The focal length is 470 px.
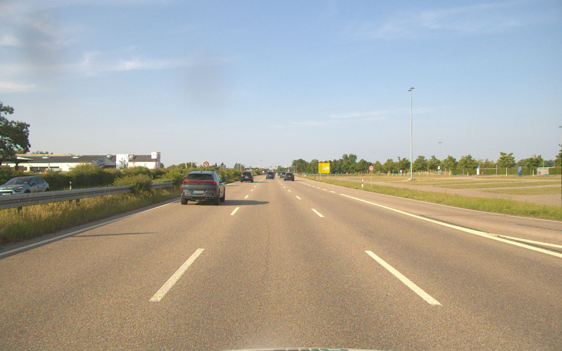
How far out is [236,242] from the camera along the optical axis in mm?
10571

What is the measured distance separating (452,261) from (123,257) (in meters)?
5.92

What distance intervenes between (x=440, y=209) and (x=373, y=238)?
1120 centimetres

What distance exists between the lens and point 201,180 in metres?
21.3

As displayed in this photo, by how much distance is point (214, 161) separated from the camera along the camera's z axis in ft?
164

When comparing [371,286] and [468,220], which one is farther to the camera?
[468,220]

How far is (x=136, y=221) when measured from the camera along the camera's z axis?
48.1 feet

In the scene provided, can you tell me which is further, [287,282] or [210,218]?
[210,218]

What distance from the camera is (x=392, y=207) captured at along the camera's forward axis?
22.7 metres

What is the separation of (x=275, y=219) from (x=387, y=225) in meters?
3.69

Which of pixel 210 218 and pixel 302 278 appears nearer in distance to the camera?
pixel 302 278

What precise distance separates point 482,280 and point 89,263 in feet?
20.5

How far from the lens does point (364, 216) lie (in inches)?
703

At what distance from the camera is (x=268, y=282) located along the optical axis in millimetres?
6709

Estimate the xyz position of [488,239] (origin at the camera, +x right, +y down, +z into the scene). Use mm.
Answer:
(4893, 1552, 11405)

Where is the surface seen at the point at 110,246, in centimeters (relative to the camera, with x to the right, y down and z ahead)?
(-366, 146, 986)

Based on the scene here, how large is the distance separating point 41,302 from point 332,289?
3579mm

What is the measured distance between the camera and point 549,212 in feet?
62.1

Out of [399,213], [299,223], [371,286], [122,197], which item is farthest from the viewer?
[122,197]

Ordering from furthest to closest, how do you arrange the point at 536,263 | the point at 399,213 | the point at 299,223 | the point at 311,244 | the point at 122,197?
the point at 122,197 > the point at 399,213 > the point at 299,223 > the point at 311,244 > the point at 536,263

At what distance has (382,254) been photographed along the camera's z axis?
9.22 metres

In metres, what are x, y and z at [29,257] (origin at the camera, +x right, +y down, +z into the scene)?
(-4.56, 1.44, 8.42)

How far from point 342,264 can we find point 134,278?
11.2 feet
